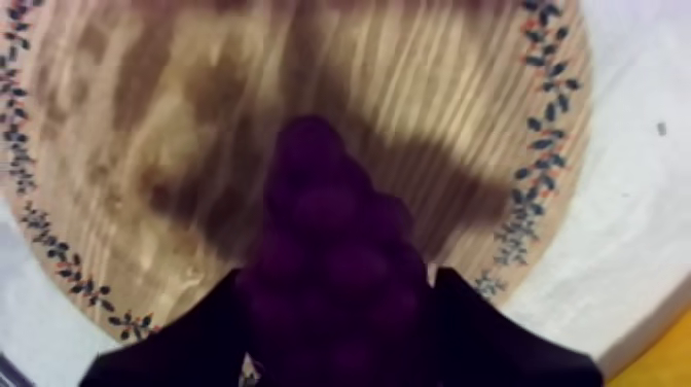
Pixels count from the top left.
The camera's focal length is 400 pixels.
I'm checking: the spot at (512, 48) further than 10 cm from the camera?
yes
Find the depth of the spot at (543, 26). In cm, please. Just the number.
14.4
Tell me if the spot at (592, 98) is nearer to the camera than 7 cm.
no
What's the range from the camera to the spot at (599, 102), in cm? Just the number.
16.4
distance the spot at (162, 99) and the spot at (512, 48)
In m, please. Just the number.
0.151
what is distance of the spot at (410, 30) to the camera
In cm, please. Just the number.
15.1
